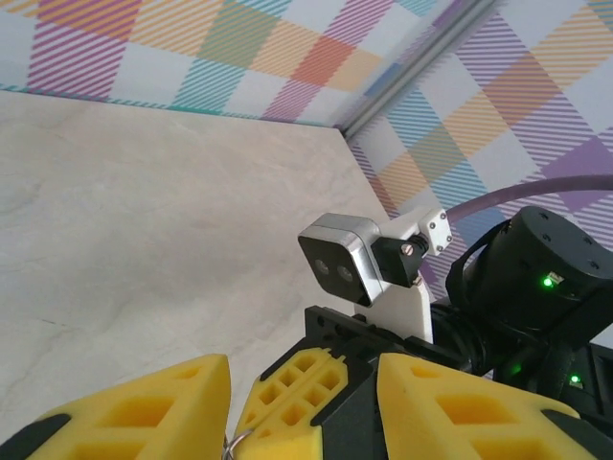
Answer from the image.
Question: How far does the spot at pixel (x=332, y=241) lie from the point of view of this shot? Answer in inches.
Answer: approx. 7.1 in

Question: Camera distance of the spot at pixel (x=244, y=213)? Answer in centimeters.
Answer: approx. 51.5 cm

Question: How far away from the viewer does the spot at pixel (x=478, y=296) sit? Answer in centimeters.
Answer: approx. 22.7 cm

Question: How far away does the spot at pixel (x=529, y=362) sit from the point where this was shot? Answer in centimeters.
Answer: approx. 23.0 cm

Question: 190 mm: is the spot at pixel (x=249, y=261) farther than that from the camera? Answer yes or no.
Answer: yes

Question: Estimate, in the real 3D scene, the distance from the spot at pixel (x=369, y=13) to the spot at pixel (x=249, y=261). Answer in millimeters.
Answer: approx. 416 mm

